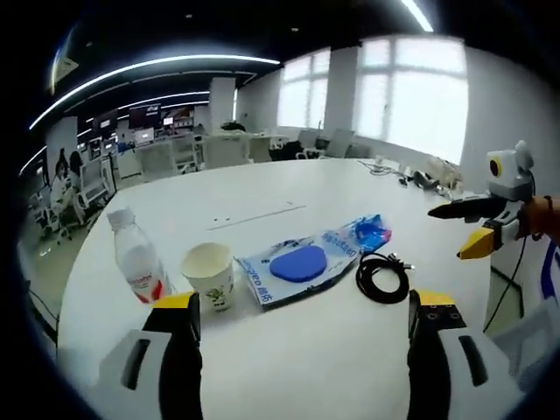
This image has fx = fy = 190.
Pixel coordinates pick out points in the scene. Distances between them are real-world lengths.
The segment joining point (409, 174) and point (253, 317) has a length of 1.331 m.
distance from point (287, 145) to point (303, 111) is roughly 1.524 m
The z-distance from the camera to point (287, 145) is 2.613 m.
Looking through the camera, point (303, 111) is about 3.527 m away.
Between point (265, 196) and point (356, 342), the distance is 0.510 m.
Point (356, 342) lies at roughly 0.199 m from the camera.
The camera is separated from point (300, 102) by 3.517 m.
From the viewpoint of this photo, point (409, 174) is 1.141 m away.
